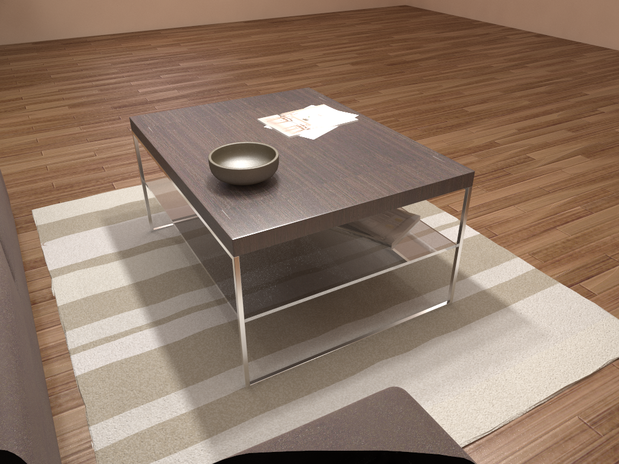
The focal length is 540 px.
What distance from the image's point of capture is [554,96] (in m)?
4.29

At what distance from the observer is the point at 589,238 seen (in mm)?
2457

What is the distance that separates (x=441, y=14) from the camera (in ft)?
25.0

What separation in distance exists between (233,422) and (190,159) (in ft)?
2.85

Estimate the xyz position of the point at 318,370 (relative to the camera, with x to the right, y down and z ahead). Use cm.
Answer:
(3, 45, 175)

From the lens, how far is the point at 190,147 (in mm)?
1933

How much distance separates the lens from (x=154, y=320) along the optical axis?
1.97 m

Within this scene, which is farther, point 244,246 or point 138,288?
point 138,288

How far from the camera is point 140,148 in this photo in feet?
11.1

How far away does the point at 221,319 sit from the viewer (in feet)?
6.46

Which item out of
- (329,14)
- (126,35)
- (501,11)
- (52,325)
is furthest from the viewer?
(329,14)

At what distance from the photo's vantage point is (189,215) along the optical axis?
6.88 feet

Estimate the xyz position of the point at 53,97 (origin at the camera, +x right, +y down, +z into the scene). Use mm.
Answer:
(-2057, -1081, 4308)

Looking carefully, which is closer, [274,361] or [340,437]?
[340,437]

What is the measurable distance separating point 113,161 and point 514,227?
2.29m

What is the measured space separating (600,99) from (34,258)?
413 centimetres

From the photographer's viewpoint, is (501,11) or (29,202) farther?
(501,11)

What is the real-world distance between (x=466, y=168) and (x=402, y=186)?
27 cm

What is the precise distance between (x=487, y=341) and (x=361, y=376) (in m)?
0.48

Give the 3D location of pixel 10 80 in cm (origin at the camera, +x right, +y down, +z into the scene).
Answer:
(-265, -135, 475)

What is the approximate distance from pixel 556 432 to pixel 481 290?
2.17 feet

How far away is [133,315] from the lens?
1988mm

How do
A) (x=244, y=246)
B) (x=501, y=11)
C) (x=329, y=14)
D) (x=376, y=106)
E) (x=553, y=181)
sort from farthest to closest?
(x=329, y=14), (x=501, y=11), (x=376, y=106), (x=553, y=181), (x=244, y=246)
